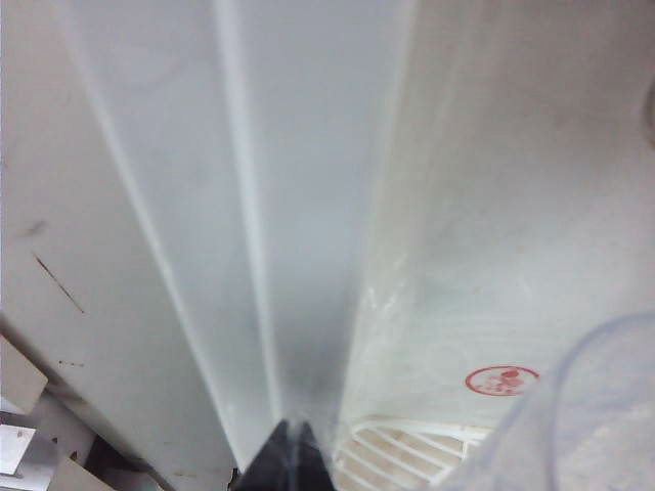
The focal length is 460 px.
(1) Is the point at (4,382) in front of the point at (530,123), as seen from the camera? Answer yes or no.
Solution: No.
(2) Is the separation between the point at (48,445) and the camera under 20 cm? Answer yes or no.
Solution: No.
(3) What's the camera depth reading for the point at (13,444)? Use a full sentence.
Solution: Measured from the camera, the point at (13,444) is 22.3 cm away.
